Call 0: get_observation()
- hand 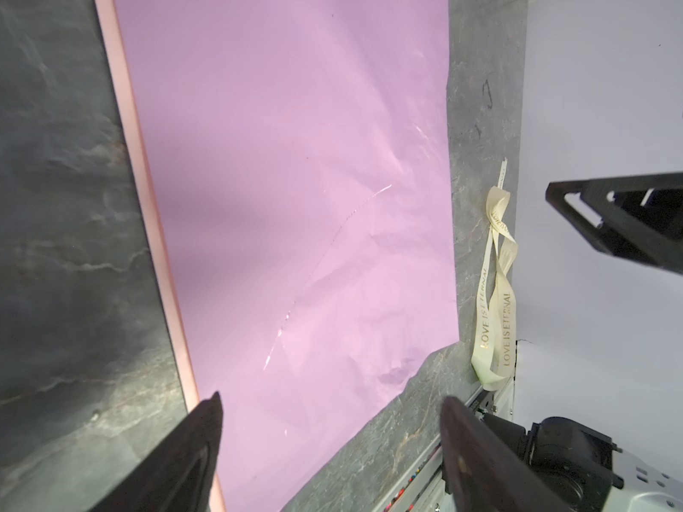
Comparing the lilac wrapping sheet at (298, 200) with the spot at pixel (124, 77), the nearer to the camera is the spot at pixel (124, 77).
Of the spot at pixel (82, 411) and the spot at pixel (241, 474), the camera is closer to the spot at pixel (82, 411).
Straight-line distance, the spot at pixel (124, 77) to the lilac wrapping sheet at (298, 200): 8.9 cm.
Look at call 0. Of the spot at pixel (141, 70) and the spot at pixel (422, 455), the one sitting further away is the spot at pixel (422, 455).
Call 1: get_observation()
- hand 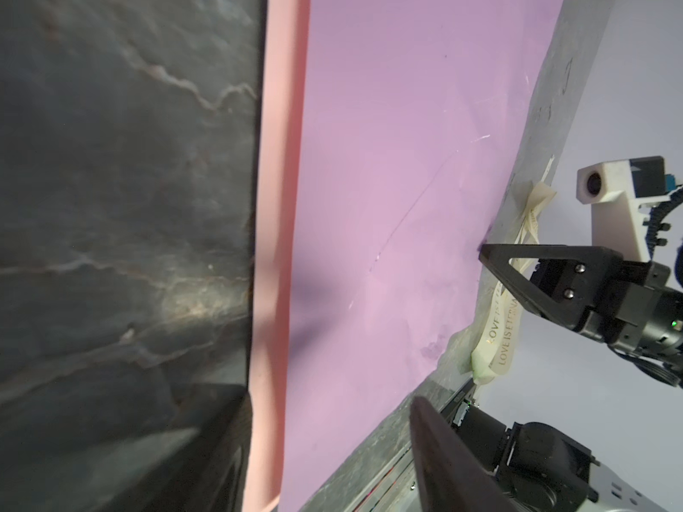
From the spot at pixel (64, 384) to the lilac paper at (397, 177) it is 11.2 cm.
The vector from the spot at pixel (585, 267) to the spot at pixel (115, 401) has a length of 30.0 cm.
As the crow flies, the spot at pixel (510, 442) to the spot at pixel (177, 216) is 48.0 cm.
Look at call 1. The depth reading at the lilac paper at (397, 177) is 11.6 cm.
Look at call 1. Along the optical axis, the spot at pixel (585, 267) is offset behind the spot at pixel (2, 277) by 19.6 cm.
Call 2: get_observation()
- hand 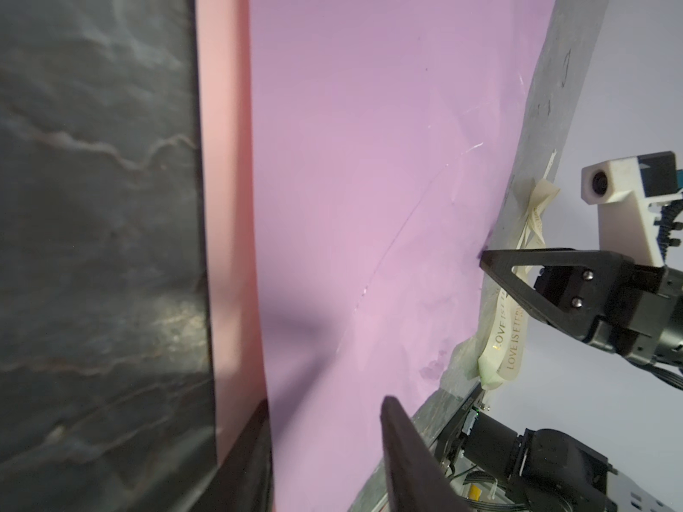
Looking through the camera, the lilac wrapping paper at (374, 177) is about 9.6 cm away.
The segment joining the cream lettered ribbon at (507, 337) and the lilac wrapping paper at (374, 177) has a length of 38.0 cm.
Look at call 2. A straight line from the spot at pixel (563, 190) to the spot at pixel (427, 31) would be 63.1 cm long.
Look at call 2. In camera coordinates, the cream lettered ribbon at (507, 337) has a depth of 39.2 cm.
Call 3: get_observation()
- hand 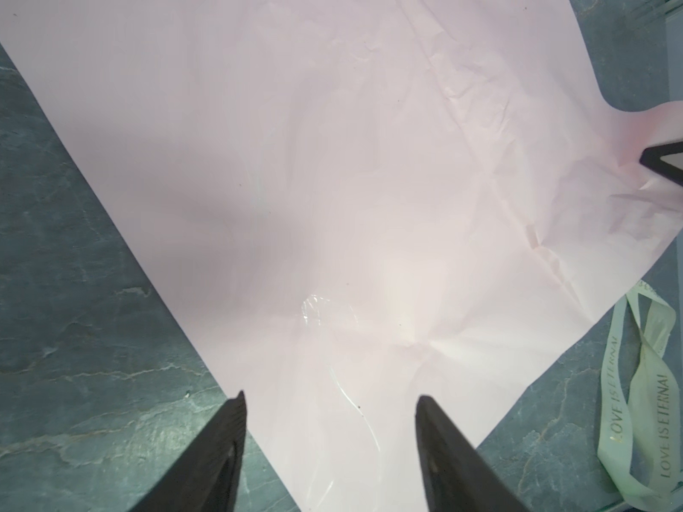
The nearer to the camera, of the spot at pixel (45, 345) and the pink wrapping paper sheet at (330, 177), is the spot at pixel (45, 345).
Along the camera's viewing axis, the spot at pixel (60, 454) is 13.1 cm out.
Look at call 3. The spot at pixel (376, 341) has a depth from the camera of 21.4 cm.
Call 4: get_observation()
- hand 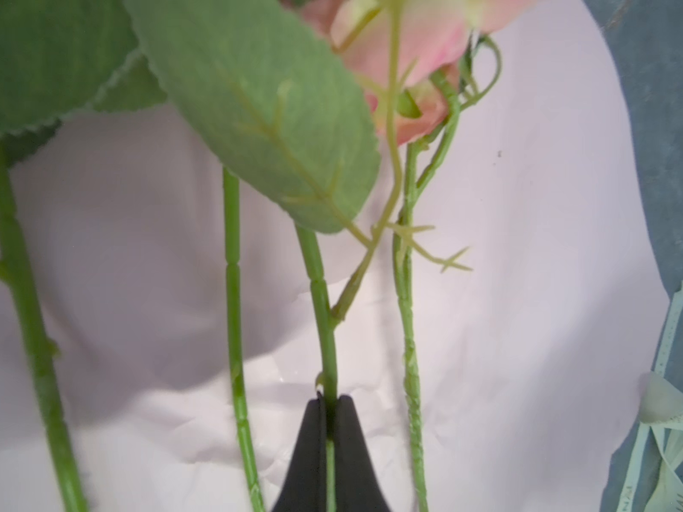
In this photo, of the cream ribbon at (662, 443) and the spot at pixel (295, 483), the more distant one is the cream ribbon at (662, 443).
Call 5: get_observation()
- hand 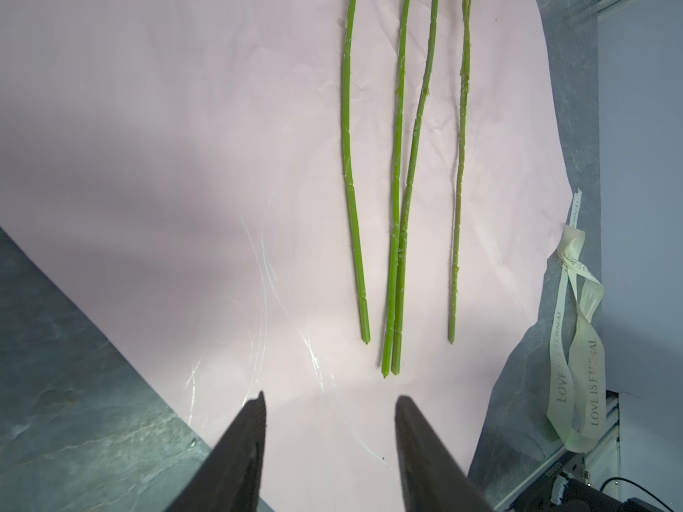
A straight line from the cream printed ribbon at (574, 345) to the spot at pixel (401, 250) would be 38.2 cm long.
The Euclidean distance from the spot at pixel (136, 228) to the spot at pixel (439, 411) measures 26.4 cm.
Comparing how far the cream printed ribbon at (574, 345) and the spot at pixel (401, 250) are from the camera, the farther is the cream printed ribbon at (574, 345).
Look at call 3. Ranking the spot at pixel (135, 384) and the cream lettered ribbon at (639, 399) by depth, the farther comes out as the cream lettered ribbon at (639, 399).
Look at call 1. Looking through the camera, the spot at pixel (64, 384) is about 5.4 cm away.
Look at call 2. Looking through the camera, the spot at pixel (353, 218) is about 9.5 cm away.
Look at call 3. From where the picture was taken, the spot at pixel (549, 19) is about 34.2 cm away.
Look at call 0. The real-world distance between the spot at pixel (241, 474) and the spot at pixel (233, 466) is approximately 0.8 cm.
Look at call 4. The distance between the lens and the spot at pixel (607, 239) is 22.0 cm.
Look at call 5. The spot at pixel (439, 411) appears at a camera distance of 26.0 cm.
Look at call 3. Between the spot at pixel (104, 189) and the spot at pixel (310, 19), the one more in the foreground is the spot at pixel (104, 189).
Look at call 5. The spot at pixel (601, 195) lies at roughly 56.8 cm from the camera.
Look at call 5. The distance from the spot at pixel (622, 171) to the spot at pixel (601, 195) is 4.6 cm.
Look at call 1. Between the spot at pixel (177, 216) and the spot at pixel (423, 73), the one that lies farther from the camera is the spot at pixel (423, 73).
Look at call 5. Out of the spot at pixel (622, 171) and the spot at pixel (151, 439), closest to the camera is the spot at pixel (151, 439).
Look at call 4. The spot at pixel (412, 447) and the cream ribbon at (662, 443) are 34.8 cm apart.
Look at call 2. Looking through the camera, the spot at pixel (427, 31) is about 9.7 cm away.
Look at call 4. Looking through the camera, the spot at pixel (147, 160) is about 8.4 cm away.
